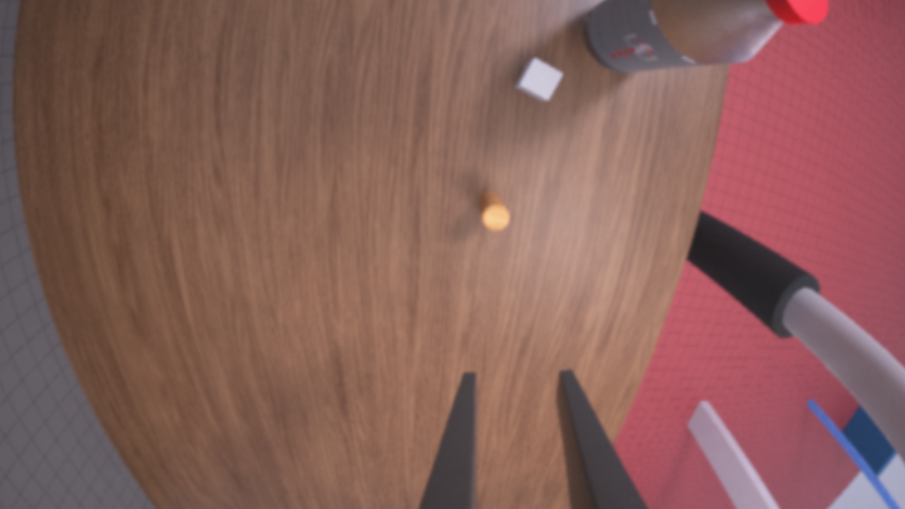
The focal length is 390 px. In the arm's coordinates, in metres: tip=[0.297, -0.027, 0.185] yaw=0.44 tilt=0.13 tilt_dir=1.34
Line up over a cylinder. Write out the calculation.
Cylinder: pixel (493, 210)
Where the gripper would land: (479, 224)
Gap right in the image: about 0.007 m
Gap up in the image: about 0.024 m
Image right, in the arm's axes = (cos(yaw), sin(yaw)) = (cos(0.44), sin(0.44)) = (0.905, 0.426)
Image up, in the arm's axes = (-sin(yaw), cos(yaw)) = (-0.426, 0.905)
Move = gap right * image right + gap up * image up = 0.007 * (0.905, 0.426) + 0.024 * (-0.426, 0.905) = (-0.004, 0.025) m
Goal = tip + move = (0.297, -0.027) + (-0.004, 0.025) = (0.293, -0.002) m
Length of the move = sqrt((-0.004)^2 + 0.025^2) = 0.025 m
Already lined up (within 0.02 m)? 0.025 >= 0.02, so no
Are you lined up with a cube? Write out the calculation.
Cube: pixel (539, 79)
Where the gripper would land: (479, 224)
Gap right in the image: about 0.043 m
Gap up in the image: about 0.118 m
Image right, in the arm's axes = (cos(yaw), sin(yaw)) = (cos(0.44), sin(0.44)) = (0.905, 0.426)
Image up, in the arm's axes = (-sin(yaw), cos(yaw)) = (-0.426, 0.905)
Move = gap right * image right + gap up * image up = 0.043 * (0.905, 0.426) + 0.118 * (-0.426, 0.905) = (-0.011, 0.125) m
Goal = tip + move = (0.297, -0.027) + (-0.011, 0.125) = (0.286, 0.098) m
Length of the move = sqrt((-0.011)^2 + 0.125^2) = 0.125 m
Lined up (within 0.02 m)? 0.125 >= 0.02, so no
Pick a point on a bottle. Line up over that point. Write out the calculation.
Bottle: pixel (703, 11)
Where the gripper would land: (479, 224)
Gap right in the image: about 0.093 m
Gap up in the image: about 0.152 m
Image right, in the arm's axes = (cos(yaw), sin(yaw)) = (cos(0.44), sin(0.44)) = (0.905, 0.426)
Image up, in the arm's axes = (-sin(yaw), cos(yaw)) = (-0.426, 0.905)
Move = gap right * image right + gap up * image up = 0.093 * (0.905, 0.426) + 0.152 * (-0.426, 0.905) = (0.019, 0.177) m
Goal = tip + move = (0.297, -0.027) + (0.019, 0.177) = (0.316, 0.150) m
Length of the move = sqrt(0.019^2 + 0.177^2) = 0.178 m
Already lined up (within 0.02 m)? 0.178 >= 0.02, so no
